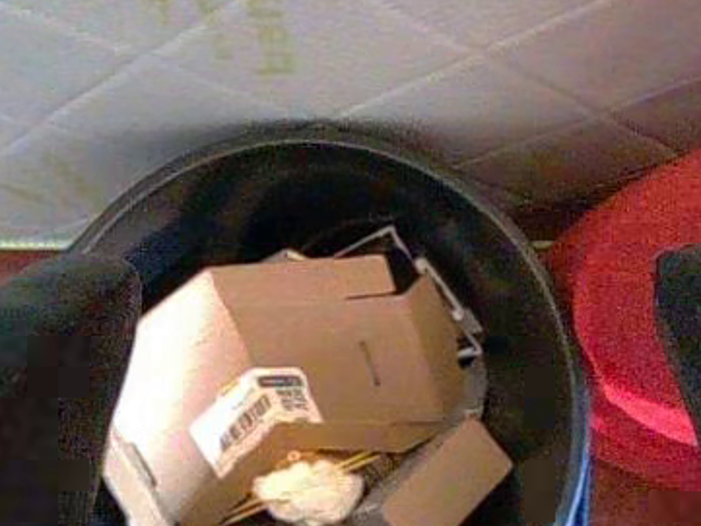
From the camera's viewpoint, the closer of the white barcode label at (x=257, y=416) and the point at (x=630, y=144) is the point at (x=630, y=144).
Comparing how far the black bin at (x=523, y=301) and the crumpled white scrap at (x=309, y=492) are from the camera, the nearer is the black bin.
The point at (x=463, y=280) sits 494 millimeters from the camera.
Relative to the camera, the point at (x=28, y=138) sits at a depth of 430 millimeters.
Seen from the camera, the smaller box at (x=428, y=492) lies at a depth of 472 millimeters.
Comparing the point at (x=346, y=431) with the point at (x=288, y=150), the object at greater depth is the point at (x=346, y=431).
